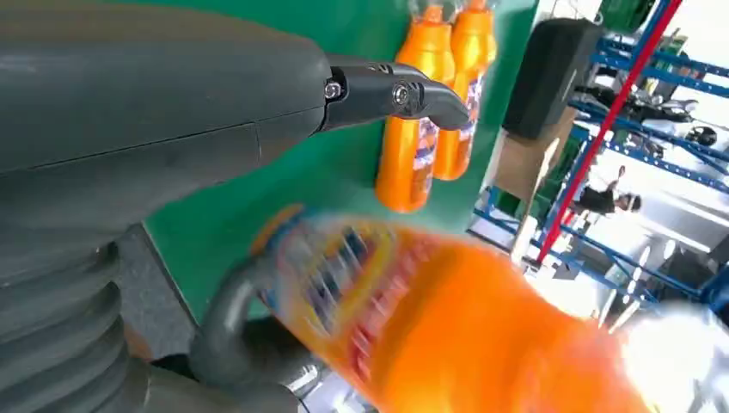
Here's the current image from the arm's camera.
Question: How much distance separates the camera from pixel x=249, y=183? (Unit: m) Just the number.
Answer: 0.351

